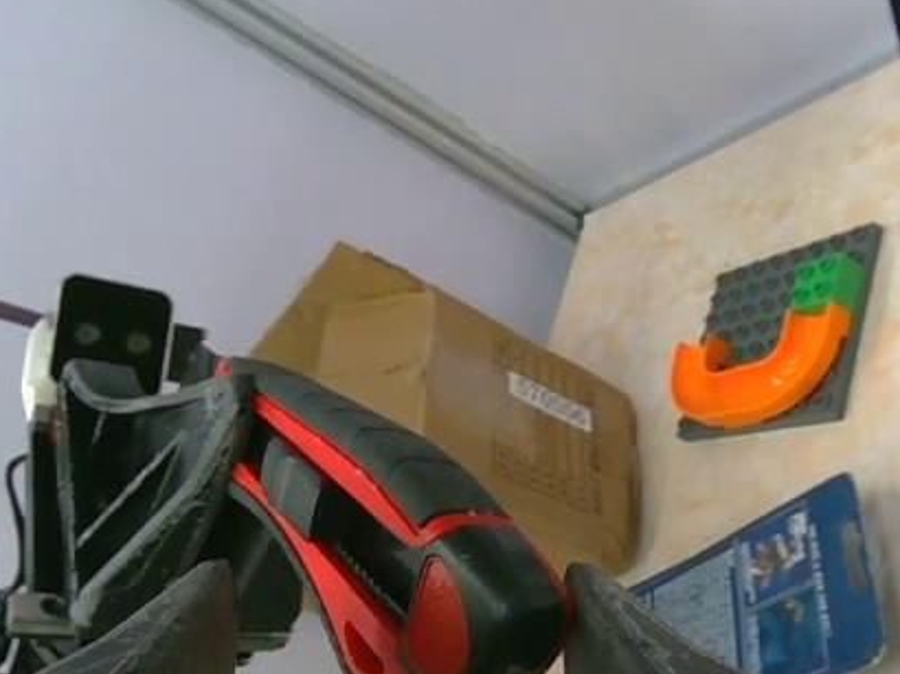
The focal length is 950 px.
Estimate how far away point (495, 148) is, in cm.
91.1
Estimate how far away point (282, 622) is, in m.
0.273
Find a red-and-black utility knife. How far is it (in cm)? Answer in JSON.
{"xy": [442, 593], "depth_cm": 13.6}
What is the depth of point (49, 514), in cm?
28.0
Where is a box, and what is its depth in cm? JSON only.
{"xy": [396, 345], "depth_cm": 60.7}
